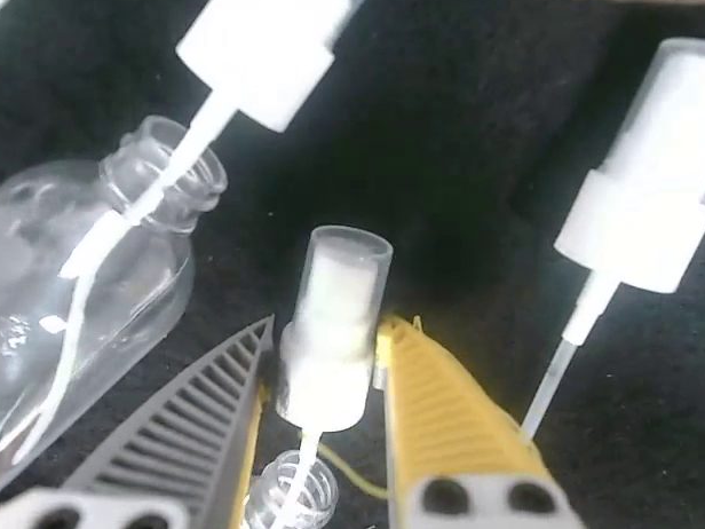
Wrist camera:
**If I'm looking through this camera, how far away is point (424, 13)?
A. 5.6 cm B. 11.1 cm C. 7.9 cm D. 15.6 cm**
B

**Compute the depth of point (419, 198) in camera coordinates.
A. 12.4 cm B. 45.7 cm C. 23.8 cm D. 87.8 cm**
A

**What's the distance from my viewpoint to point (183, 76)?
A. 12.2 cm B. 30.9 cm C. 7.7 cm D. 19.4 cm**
A

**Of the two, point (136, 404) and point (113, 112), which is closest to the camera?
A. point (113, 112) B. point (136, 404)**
A

